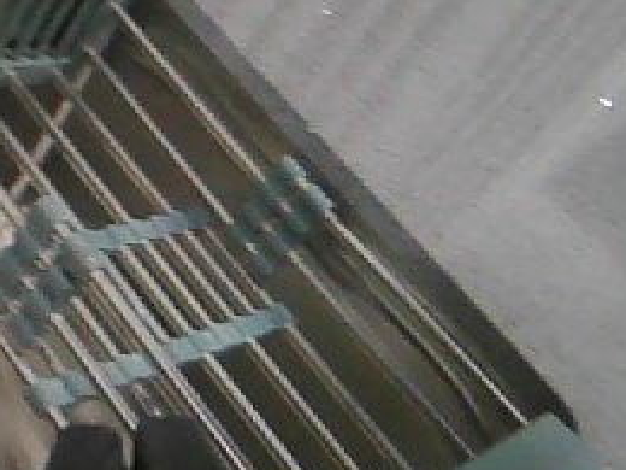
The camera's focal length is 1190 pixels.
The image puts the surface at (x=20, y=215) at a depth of 19 inches.
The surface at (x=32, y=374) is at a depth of 19 inches.
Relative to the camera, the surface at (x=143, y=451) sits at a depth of 4 inches.
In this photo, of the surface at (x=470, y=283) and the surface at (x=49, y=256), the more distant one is the surface at (x=470, y=283).
